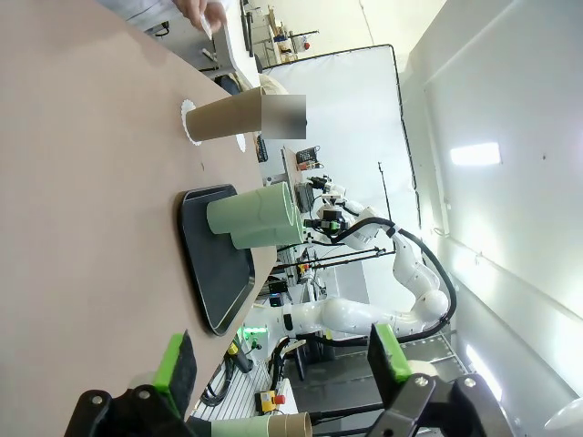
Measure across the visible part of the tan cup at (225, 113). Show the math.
True size ≈ 7.0 cm
Endpoints: (222, 99), (231, 135)
Size in pixels = √((231 − 222)² + (135 − 99)²) = 37 px
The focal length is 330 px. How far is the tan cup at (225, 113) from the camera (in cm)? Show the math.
Depth = focal length × true size ÷ size in pixels = 330 × 7.0 ÷ 37 = 62.4 cm
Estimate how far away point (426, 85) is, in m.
3.778
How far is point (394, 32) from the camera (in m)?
4.737
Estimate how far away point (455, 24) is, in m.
2.594
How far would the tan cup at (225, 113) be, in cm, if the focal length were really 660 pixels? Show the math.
Depth = focal length × true size ÷ size in pixels = 660 × 7.0 ÷ 37 = 124.9 cm
